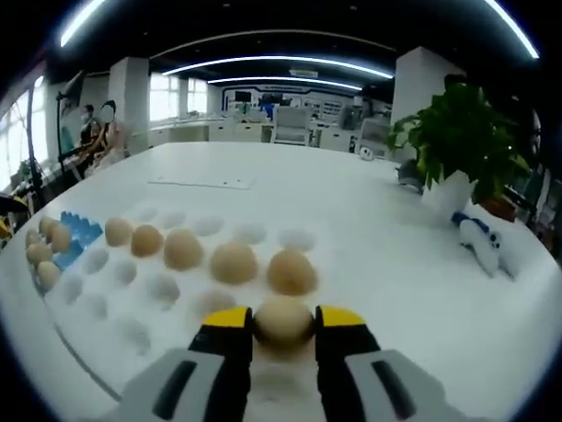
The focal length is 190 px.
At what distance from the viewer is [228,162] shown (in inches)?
23.26

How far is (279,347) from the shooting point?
0.086 m

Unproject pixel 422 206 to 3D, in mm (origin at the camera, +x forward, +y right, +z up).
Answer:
(401, 364, 15)

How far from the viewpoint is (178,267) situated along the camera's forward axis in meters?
0.151

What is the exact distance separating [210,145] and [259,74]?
6.197 metres

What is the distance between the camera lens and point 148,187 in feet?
1.300

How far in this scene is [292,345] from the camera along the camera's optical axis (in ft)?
0.282

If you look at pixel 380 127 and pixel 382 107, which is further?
pixel 382 107

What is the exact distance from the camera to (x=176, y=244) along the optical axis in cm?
15.7

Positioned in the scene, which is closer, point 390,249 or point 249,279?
point 249,279

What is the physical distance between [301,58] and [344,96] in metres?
2.734

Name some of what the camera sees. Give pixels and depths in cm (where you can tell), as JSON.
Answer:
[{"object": "white tray", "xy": [125, 307]}, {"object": "potted plant", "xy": [457, 142]}, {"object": "egg", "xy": [282, 318], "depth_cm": 9.4}]

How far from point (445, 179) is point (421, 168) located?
62 millimetres

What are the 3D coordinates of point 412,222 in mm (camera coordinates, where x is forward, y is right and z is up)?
(320, 261, -22)

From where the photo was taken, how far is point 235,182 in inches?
16.89

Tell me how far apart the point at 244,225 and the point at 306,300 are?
0.123m

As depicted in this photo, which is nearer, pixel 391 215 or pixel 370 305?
pixel 370 305

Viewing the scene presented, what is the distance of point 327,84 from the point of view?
5.487 meters
